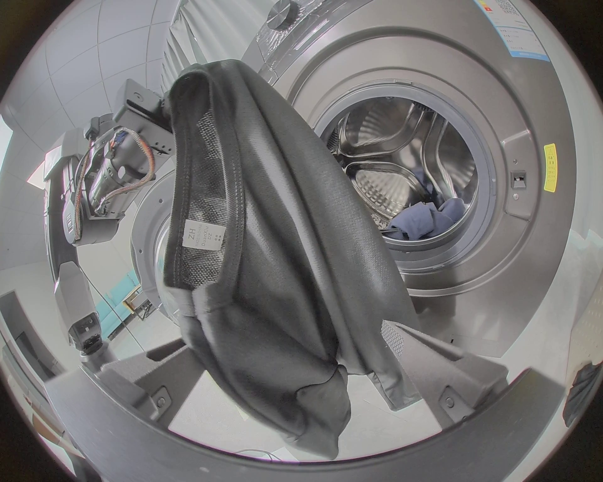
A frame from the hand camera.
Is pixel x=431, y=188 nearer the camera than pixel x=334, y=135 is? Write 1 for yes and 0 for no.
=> 0
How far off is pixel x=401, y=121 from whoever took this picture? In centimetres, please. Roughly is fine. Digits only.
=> 34
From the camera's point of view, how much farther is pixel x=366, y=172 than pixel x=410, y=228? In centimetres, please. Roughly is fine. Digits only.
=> 18
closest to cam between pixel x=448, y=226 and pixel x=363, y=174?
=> pixel x=448, y=226
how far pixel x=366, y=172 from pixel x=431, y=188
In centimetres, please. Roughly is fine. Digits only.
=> 23
